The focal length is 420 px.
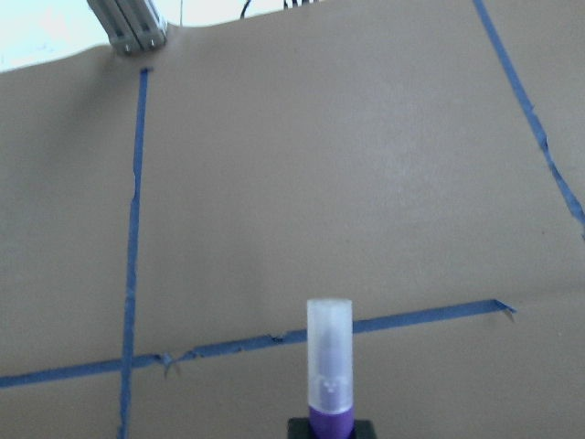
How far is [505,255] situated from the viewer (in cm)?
39.4

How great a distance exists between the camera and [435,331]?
1.203 ft

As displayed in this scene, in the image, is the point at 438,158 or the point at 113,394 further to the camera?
the point at 438,158

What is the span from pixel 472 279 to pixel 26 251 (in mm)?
478

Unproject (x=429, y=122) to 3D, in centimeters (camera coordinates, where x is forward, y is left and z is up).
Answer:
(48.7, -15.6, 11.1)

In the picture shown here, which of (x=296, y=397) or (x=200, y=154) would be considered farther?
(x=200, y=154)

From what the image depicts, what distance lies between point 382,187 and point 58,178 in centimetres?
38.2

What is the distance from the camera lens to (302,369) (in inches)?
14.69

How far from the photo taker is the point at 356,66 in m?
0.522

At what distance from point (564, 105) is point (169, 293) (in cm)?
47.5

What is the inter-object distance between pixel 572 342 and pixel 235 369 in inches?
11.16

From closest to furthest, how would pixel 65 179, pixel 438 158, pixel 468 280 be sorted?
pixel 468 280, pixel 438 158, pixel 65 179

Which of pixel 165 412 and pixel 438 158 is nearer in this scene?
pixel 165 412

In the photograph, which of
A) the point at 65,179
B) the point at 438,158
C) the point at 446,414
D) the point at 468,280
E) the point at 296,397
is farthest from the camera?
the point at 65,179

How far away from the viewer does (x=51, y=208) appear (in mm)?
494

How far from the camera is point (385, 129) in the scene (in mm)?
490

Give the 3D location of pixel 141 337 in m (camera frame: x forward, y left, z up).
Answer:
(0.419, 0.151, -0.119)

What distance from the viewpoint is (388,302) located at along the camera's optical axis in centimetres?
39.0

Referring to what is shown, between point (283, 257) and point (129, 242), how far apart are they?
17.7 centimetres

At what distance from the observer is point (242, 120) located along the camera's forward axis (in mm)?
519

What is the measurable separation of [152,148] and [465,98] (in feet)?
1.244

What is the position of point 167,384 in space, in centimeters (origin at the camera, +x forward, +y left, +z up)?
(38.9, 11.6, -15.3)

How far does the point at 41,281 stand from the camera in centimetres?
46.7
